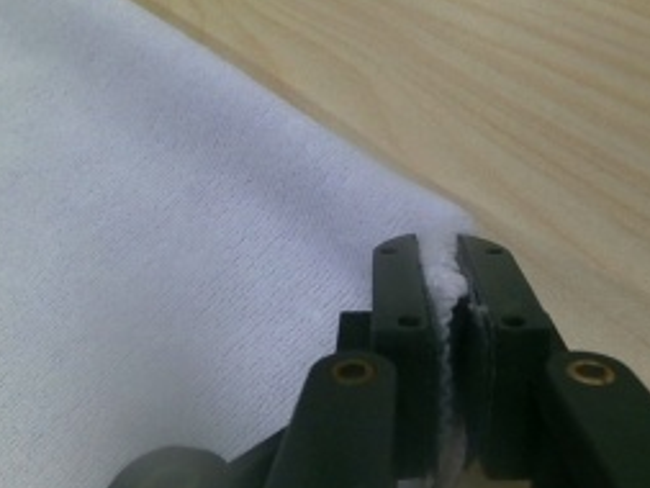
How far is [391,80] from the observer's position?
0.142 m

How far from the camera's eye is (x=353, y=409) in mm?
62

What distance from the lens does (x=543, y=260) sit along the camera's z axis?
112 mm

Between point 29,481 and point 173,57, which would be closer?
point 29,481

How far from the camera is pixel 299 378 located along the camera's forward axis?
0.097 meters

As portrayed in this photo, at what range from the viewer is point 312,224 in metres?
0.114

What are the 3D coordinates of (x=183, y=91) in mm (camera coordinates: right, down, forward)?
(-36, -39, 148)

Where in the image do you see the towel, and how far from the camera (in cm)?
(78, 260), 12.9 cm

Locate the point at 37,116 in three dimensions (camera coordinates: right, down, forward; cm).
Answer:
(-7.9, -3.5, 16.4)

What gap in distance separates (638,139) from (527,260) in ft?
0.125

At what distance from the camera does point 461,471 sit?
0.272 feet

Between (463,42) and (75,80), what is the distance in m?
0.110

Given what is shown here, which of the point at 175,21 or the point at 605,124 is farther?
the point at 175,21

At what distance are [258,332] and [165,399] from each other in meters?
0.020

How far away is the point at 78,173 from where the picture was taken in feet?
0.477

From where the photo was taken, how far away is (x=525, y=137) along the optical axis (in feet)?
0.410

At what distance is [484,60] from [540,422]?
96 millimetres

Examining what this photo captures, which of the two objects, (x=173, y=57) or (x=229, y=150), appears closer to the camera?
(x=229, y=150)
